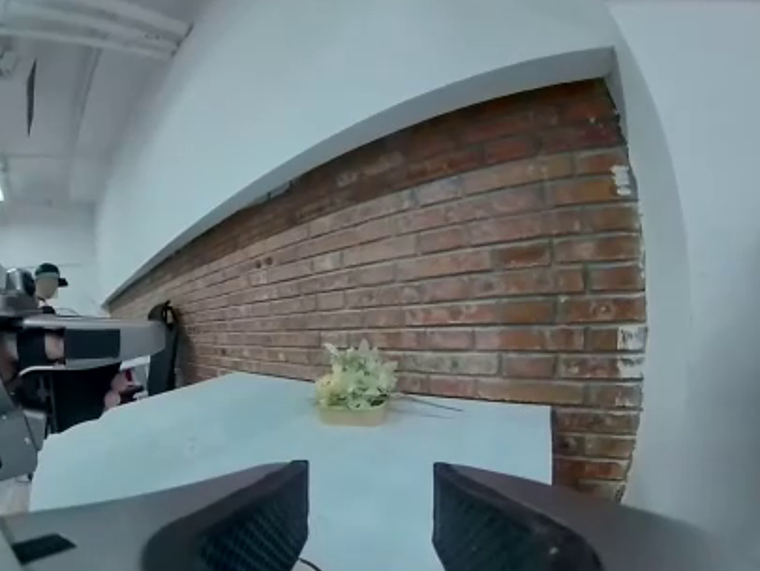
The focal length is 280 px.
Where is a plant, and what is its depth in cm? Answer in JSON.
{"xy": [357, 378], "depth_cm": 60.3}
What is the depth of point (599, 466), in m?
0.48
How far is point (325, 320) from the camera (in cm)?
86.9
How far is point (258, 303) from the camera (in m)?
1.06
